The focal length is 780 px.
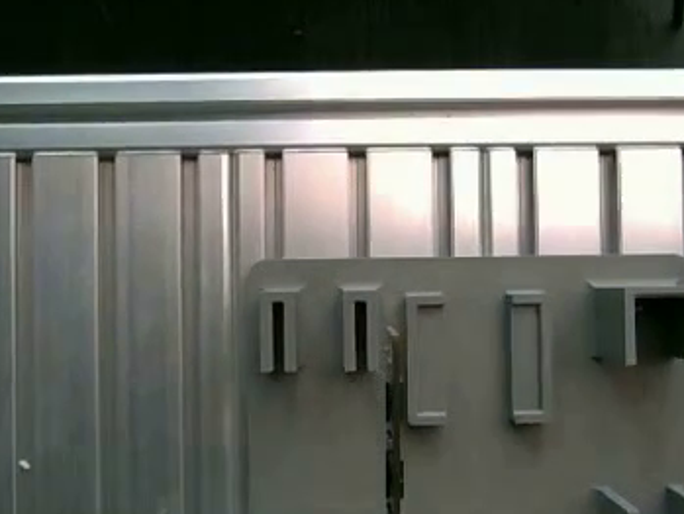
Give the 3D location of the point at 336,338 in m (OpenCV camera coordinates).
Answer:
(-0.003, 0.037, 0.357)

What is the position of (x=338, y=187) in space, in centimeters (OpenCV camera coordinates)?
(-0.2, -3.3, 36.5)

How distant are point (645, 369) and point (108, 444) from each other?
0.826ft

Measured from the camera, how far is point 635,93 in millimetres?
367

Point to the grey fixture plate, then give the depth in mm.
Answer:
(473, 473), 355 mm

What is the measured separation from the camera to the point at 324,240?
36.4 centimetres

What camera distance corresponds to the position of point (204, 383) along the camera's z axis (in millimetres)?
362

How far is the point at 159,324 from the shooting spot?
36.3cm

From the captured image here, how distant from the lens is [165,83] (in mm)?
366

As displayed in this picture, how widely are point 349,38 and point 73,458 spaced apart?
36.78 inches

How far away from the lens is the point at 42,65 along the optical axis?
1.190m

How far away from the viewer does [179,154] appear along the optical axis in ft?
1.202

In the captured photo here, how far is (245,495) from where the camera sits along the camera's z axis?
1.182 ft

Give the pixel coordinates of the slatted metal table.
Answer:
(73, 377)

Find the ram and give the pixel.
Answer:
[394, 436]

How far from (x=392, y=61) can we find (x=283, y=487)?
3.032 feet

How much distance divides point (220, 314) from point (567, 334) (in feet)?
0.527
